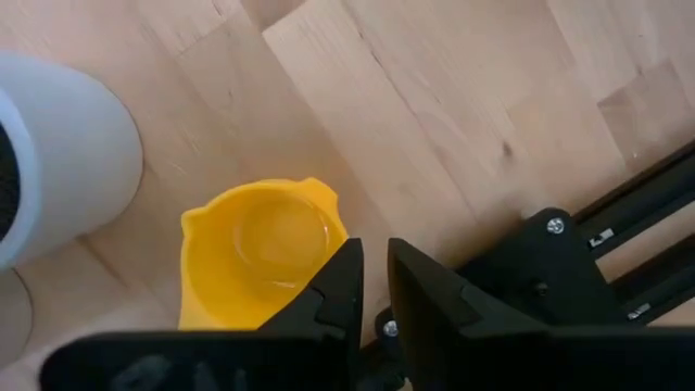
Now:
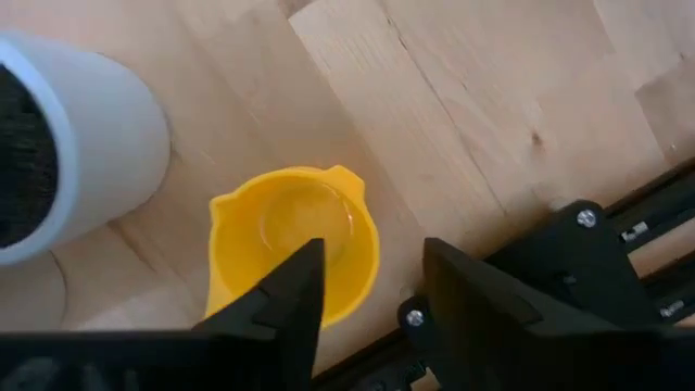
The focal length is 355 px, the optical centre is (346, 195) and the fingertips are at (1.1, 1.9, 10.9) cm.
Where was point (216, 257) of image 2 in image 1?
[188, 271]
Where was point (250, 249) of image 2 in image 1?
[224, 262]
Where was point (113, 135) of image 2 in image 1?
[80, 148]
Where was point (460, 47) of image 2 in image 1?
[432, 60]
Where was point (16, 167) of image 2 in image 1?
out of view
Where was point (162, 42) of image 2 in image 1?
[134, 55]
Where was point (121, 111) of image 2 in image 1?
[89, 124]
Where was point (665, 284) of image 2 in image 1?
[632, 288]
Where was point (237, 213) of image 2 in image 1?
[209, 226]
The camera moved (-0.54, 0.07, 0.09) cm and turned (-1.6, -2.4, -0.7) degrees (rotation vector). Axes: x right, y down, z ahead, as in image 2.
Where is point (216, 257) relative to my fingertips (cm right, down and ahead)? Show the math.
Same point in image 1: (188, 271)
Lens distortion: small
Corrected for the turn = (188, 271) rotated by (1.6, 2.4, 0.7) degrees = (205, 258)
Disparity in x = 205 - 216 = -11 px
Pixels from centre = 205 - 346 = -141 px
Depth = (focal length × move right - pixels from centre × move ahead) / disparity = (355 × (-0.54) - (-141) × 0.09) / (-11) = (-191.7 - (-12.69)) / (-11) = -179.01 / (-11) = 16.3 cm
Right of the camera = (x - centre x) × depth / focal length = (216 - 346) × 16.3 / 355 = -6.0 cm
Down from the camera = (y - centre y) × depth / focal length = (257 - 195) × 16.3 / 355 = 2.8 cm
From the fingertips = (right, down, depth) - fingertips = (-6.0, 2.8, 16.3) - (1.1, 1.9, 10.9) = (-7.1, 0.9, 5.4) cm
If I closed now, would that point be between the fingertips? no
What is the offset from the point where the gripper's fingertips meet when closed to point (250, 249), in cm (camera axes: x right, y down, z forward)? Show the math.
Same point in image 1: (224, 262)
Lens distortion: small
Corrected for the turn = (224, 262) rotated by (1.6, 2.4, 0.7) degrees = (240, 250)
Disparity in x = 240 - 250 = -10 px
Pixels from centre = 240 - 346 = -106 px
Depth = (focal length × move right - pixels from centre × move ahead) / disparity = (355 × (-0.54) - (-106) × 0.09) / (-10) = (-191.7 - (-9.54)) / (-10) = -182.16 / (-10) = 18.2 cm
Right of the camera = (x - centre x) × depth / focal length = (250 - 346) × 18.2 / 355 = -4.9 cm
Down from the camera = (y - centre y) × depth / focal length = (249 - 195) × 18.2 / 355 = 2.8 cm
From the fingertips = (right, down, depth) - fingertips = (-4.9, 2.8, 18.2) - (1.1, 1.9, 10.9) = (-6.0, 0.9, 7.3) cm
If I closed now, would that point be between the fingertips? no
